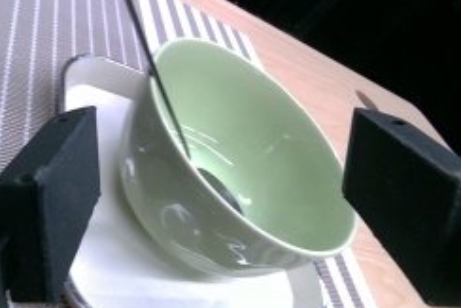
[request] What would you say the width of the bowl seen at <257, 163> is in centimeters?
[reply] I'd put it at 9 centimetres.
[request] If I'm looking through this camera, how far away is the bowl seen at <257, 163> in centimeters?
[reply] Approximately 24 centimetres.
